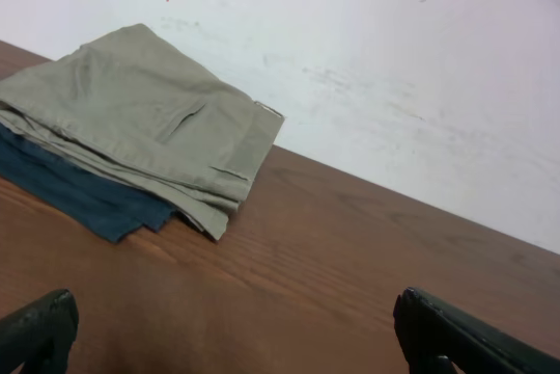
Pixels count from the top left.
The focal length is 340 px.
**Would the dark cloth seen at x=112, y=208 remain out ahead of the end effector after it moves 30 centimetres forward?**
Nope

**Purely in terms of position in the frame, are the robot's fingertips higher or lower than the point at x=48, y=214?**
Lower

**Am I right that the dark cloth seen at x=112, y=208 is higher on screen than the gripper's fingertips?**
Yep

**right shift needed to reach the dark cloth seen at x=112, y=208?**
Nope

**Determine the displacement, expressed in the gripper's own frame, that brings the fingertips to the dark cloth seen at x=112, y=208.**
Left: 11.8 centimetres / down: 8.4 centimetres / forward: 20.4 centimetres

